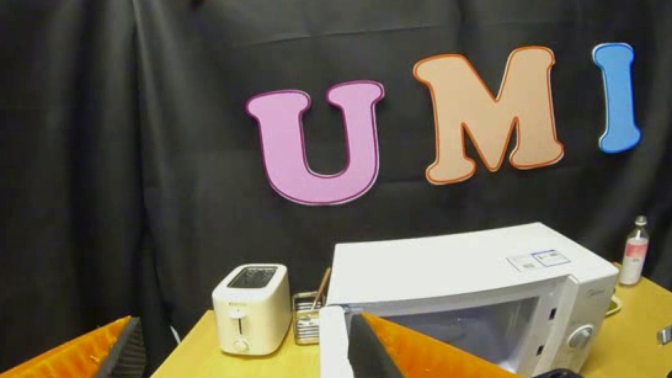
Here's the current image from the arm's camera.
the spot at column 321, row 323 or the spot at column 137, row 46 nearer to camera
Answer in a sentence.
Between the spot at column 321, row 323 and the spot at column 137, row 46, the one more in the foreground is the spot at column 321, row 323.

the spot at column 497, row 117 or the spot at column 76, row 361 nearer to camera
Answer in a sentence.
Between the spot at column 497, row 117 and the spot at column 76, row 361, the one more in the foreground is the spot at column 76, row 361.

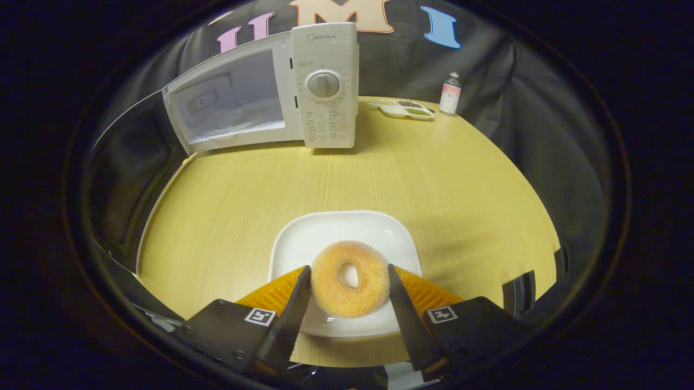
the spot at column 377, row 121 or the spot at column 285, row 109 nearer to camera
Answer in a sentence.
Between the spot at column 377, row 121 and the spot at column 285, row 109, the one more in the foreground is the spot at column 285, row 109.

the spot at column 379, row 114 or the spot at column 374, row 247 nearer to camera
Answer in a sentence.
Between the spot at column 379, row 114 and the spot at column 374, row 247, the one more in the foreground is the spot at column 374, row 247.

